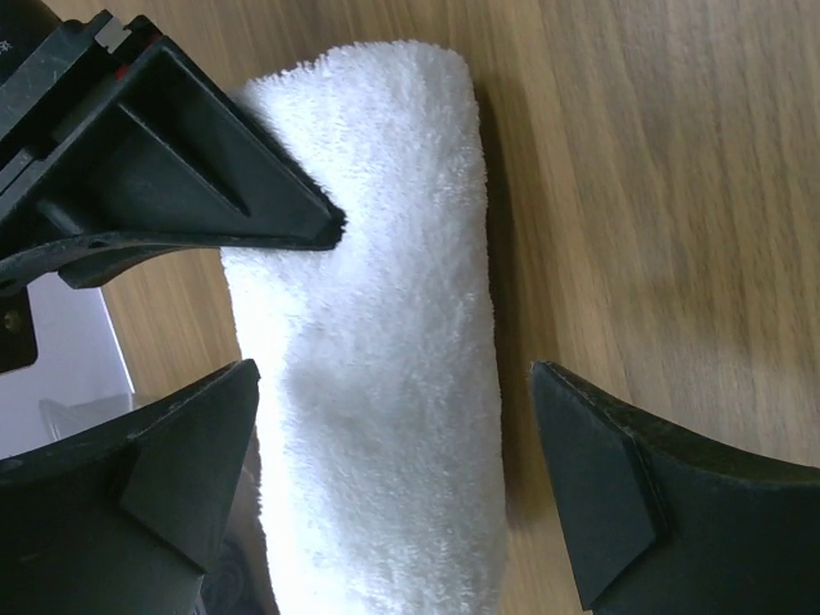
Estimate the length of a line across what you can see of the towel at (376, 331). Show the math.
Physical span ≈ 9.2 cm
Opposite edges: (239, 341), (492, 324)
Apparent span = √((492 − 239)² + (341 − 324)²) = 254 px
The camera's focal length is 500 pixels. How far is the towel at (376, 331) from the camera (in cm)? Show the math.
Depth = focal length × physical span ÷ apparent span = 500 × 9.2 ÷ 254 = 18.1 cm
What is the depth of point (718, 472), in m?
0.066
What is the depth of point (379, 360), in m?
0.168
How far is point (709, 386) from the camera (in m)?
0.165
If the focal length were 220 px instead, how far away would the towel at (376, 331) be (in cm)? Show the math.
Depth = focal length × physical span ÷ apparent span = 220 × 9.2 ÷ 254 = 8.0 cm
